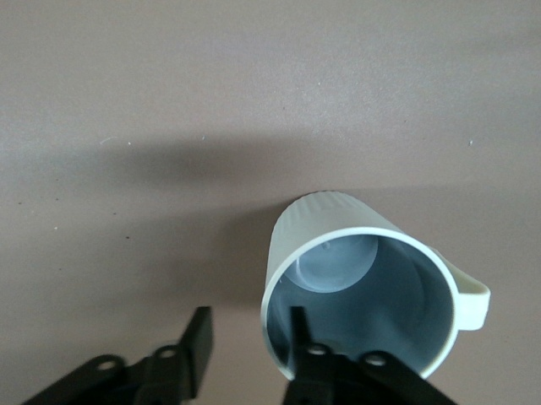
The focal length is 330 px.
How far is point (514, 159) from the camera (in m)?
0.216
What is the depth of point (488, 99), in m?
0.207
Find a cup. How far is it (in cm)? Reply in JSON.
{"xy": [374, 288], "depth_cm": 19.9}
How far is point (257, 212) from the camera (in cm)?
22.6
